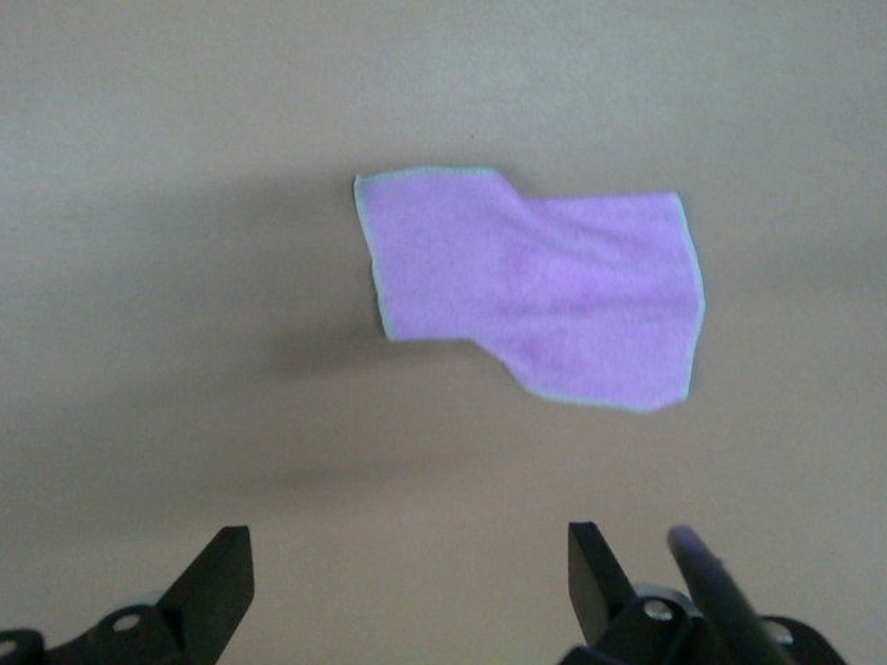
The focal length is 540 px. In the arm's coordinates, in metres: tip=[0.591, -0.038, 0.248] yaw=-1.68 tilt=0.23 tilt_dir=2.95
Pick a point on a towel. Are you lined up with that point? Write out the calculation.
Towel: pixel (574, 290)
Where the gripper would land: (434, 303)
Offset right in the image ≈ 0.102 m
Offset up in the image ≈ 0.010 m
Image right, in the arm's axes = (cos(yaw), sin(yaw)) = (cos(-1.68), sin(-1.68)) = (-0.109, -0.994)
Image up, in the arm's axes = (-sin(yaw), cos(yaw)) = (0.994, -0.109)
Move = offset right × image right + offset up × image up = 0.102 × (-0.109, -0.994) + 0.010 × (0.994, -0.109) = (-0.001, -0.102) m
New position = tip + move = (0.591, -0.038) + (-0.001, -0.102) = (0.590, -0.140) m
Length of the move = √((-0.001)² + (-0.102)²) = 0.102 m
Lined up (within 0.02 m)? 0.102 ≥ 0.02, so no
